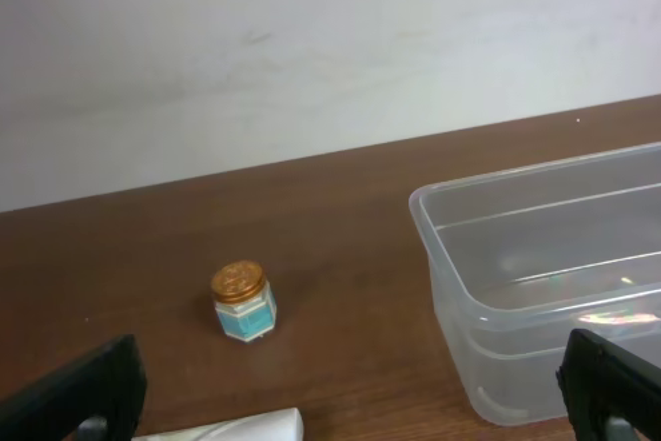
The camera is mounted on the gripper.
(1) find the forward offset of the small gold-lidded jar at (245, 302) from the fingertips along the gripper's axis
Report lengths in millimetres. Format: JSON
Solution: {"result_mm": 179}
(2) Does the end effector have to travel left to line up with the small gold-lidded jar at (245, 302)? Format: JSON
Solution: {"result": true}
